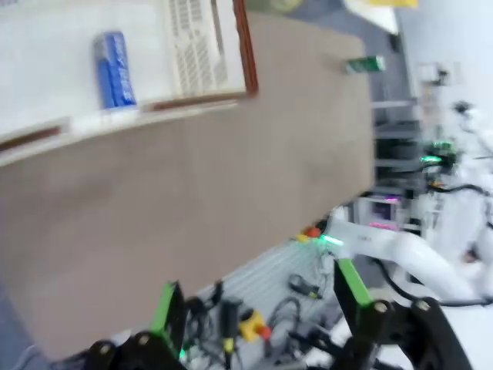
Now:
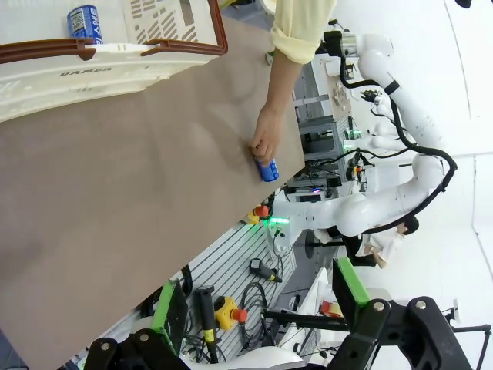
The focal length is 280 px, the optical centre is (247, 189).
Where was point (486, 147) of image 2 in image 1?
out of view
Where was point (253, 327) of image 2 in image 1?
[280, 339]
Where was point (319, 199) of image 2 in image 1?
[392, 208]
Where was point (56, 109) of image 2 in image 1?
[83, 139]
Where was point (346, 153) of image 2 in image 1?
[427, 166]
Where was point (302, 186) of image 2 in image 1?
[378, 192]
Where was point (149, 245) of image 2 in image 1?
[170, 268]
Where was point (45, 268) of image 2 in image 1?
[66, 281]
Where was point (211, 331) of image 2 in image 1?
[231, 339]
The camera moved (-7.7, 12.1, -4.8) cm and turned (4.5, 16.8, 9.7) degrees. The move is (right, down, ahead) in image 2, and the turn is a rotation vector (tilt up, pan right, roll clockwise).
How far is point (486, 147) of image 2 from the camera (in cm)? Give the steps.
Same point in image 1: out of view, so can't triangulate
Depth by eye ≈ 327.5 cm
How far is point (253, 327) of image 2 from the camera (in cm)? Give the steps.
Same point in image 1: (280, 339)
Lens distortion: too large to triangulate
Depth by eye ≈ 99.2 cm
